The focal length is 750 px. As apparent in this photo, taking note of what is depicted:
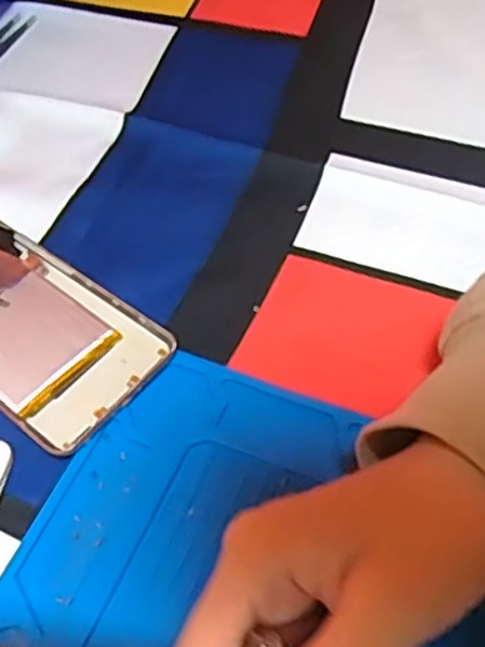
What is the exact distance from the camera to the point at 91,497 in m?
0.300

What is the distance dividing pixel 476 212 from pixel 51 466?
0.799ft

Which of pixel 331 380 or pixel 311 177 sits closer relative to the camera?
pixel 331 380

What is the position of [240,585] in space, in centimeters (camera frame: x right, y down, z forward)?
(-0.1, 7.3, 21.2)

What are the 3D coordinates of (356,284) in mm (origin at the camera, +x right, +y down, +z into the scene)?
(55, -19, 366)

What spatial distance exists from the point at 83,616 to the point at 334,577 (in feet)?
0.360

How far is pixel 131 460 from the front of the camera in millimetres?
308

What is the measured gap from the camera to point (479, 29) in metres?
0.489

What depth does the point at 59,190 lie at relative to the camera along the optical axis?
16.21 inches

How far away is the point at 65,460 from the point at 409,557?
15.7 cm

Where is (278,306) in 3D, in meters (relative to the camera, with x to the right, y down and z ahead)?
(0.017, -0.008, 0.359)

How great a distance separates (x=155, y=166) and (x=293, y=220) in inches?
3.49

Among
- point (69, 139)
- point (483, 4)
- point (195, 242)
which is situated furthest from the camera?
point (483, 4)

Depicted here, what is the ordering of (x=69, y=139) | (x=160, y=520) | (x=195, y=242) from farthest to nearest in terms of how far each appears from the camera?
(x=69, y=139)
(x=195, y=242)
(x=160, y=520)

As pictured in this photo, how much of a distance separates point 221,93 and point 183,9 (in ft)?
0.344

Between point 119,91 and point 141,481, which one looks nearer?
point 141,481

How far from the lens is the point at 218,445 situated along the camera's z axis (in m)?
0.313

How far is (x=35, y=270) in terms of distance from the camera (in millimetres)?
370

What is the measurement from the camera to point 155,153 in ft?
1.409

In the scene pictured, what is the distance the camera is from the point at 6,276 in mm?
366

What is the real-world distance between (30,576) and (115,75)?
0.318 meters

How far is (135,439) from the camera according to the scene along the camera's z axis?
314 mm
